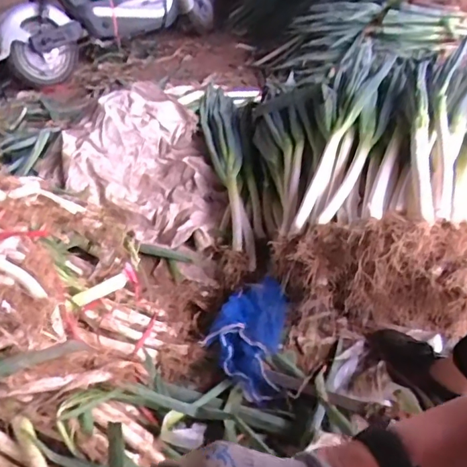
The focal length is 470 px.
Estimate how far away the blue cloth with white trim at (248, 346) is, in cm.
97.5
